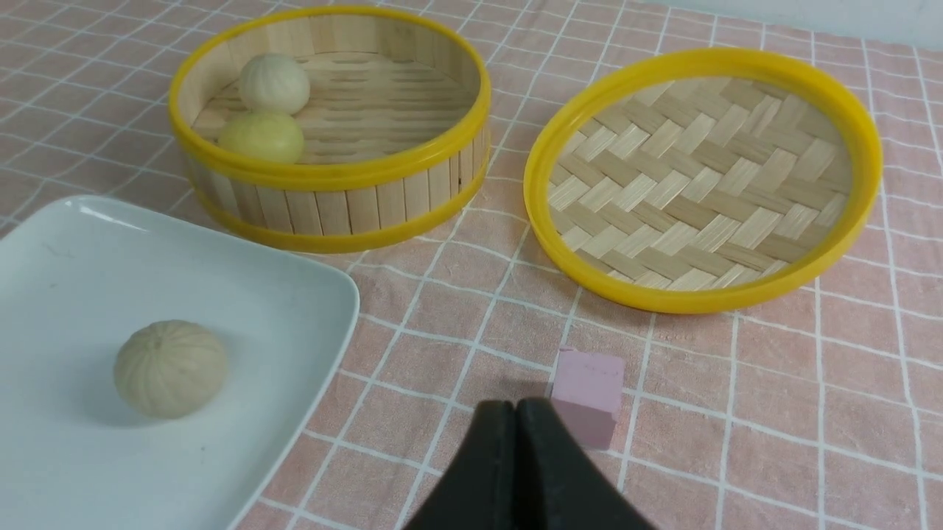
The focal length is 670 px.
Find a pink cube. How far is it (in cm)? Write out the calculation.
Location: (591, 372)
Opposite edges: (552, 392), (620, 405)
Size in the image = √((620 − 552)² + (405 − 392)²) = 69 px
Real size ≈ 3.4 cm
Depth = focal length × real size / size in the image = 670 × 3.4 / 69 = 33.0 cm
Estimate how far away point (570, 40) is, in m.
0.657
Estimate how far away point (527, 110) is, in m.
0.568
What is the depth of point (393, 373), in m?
0.379
